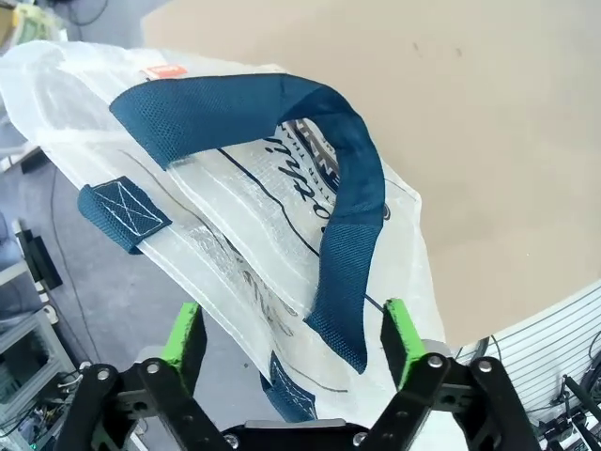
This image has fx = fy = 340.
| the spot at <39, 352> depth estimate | 55.4 in |
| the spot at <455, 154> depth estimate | 15.2 in |
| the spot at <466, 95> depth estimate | 14.4 in |
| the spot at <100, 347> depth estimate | 61.6 in |
